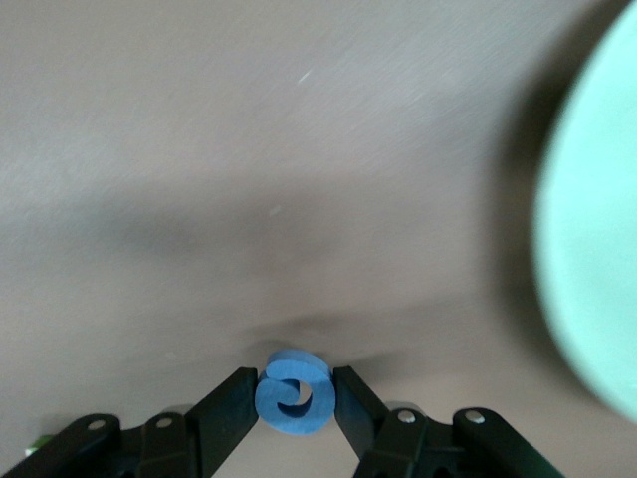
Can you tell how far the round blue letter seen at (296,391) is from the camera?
Around 14.3 cm
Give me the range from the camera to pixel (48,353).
Around 16.8 cm
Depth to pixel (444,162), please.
Around 15.1 cm
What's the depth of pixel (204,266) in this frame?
Around 16.0 cm
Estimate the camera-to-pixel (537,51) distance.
Around 14.2 cm
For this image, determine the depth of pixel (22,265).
Around 16.0 cm
